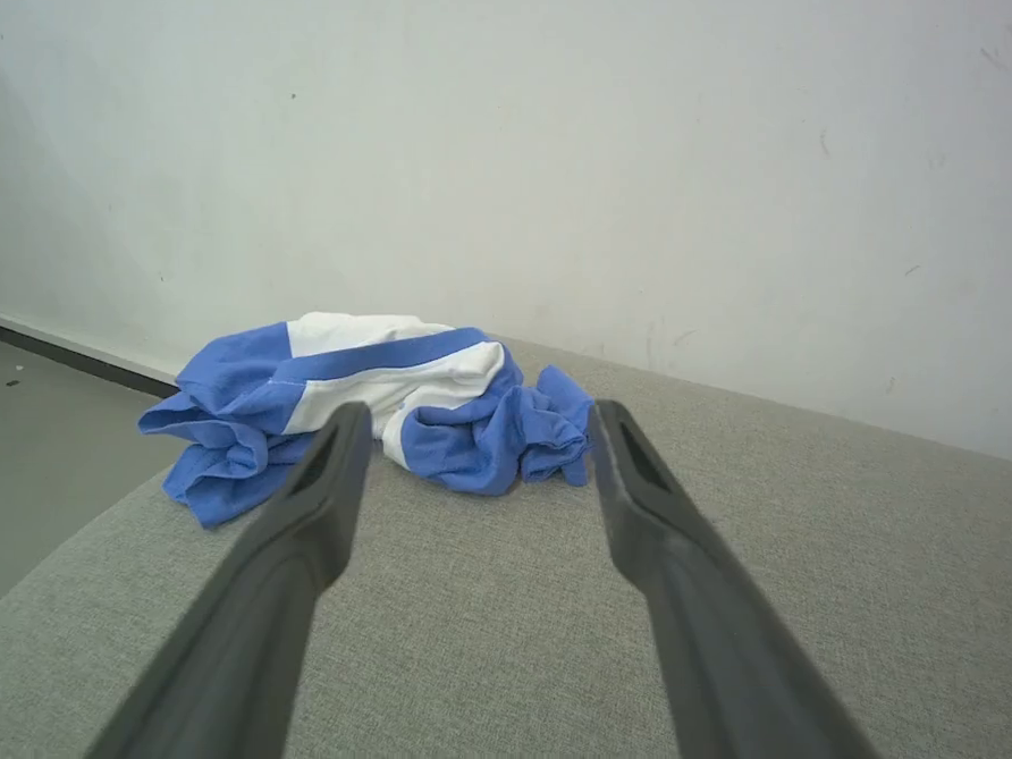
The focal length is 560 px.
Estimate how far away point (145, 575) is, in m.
0.30
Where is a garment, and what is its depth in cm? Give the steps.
Location: (471, 428)
Edges: (145, 433), (577, 384)
Size in pixels = √((577 − 145)² + (433 − 384)²) = 435 px
Real size ≈ 29.9 cm
Depth = focal length × real size ÷ size in pixels = 560 × 29.9 ÷ 435 = 38.5 cm
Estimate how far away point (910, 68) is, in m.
0.49
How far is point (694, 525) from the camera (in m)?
0.07
